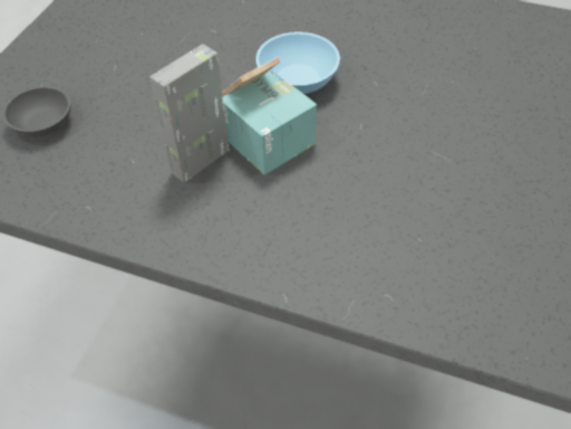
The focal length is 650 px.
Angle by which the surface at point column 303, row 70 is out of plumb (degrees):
88
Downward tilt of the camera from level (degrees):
52
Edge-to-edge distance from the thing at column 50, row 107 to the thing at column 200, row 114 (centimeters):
17
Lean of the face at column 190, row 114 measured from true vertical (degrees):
0
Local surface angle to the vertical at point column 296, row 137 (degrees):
0
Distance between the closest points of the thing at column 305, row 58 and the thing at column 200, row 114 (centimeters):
11
